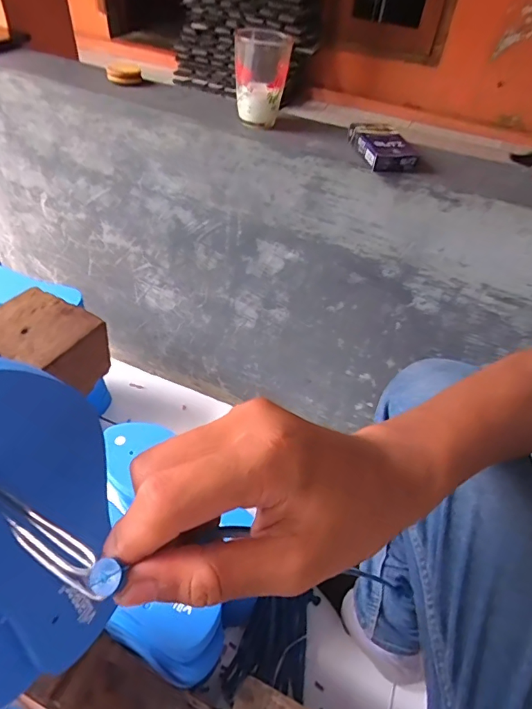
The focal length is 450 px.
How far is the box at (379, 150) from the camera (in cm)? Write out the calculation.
Edges: (357, 123), (406, 171)
Physical span ≈ 8.2 cm
Span in the image = √((406 − 357)² + (171 − 123)²) = 69 px
Depth = focal length × physical span ÷ span in the image = 450 × 8.2 ÷ 69 = 53.5 cm
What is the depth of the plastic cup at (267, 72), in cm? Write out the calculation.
Edges: (265, 29), (248, 124)
Physical span ≈ 12.1 cm
Span in the image = √((265 − 248)² + (124 − 29)²) = 97 px
Depth = focal length × physical span ÷ span in the image = 450 × 12.1 ÷ 97 = 56.1 cm
